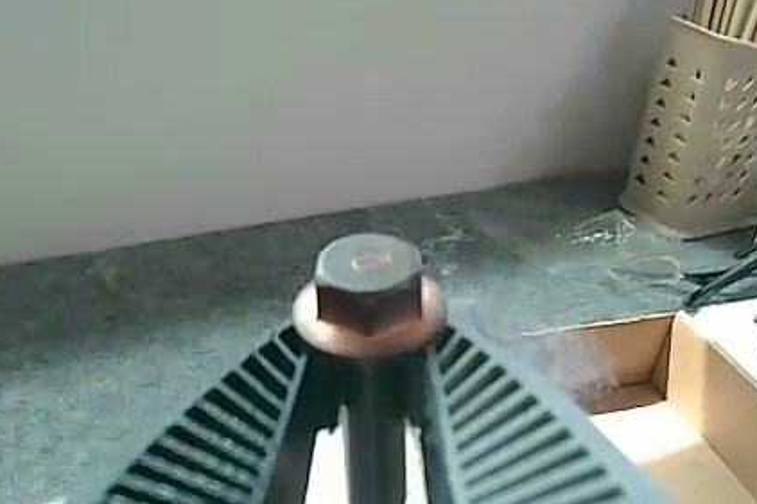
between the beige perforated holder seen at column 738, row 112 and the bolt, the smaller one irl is the bolt.
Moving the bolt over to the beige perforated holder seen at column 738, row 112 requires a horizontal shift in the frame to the right.
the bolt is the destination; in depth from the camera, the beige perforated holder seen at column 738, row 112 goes closer
